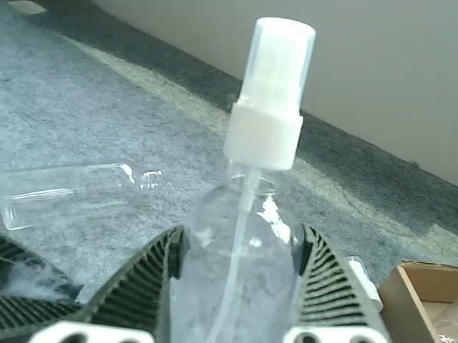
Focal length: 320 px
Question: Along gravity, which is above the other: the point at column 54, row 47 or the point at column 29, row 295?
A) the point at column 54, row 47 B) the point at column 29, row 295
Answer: B

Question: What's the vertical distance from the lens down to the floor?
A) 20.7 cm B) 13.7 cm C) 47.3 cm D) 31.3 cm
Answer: A

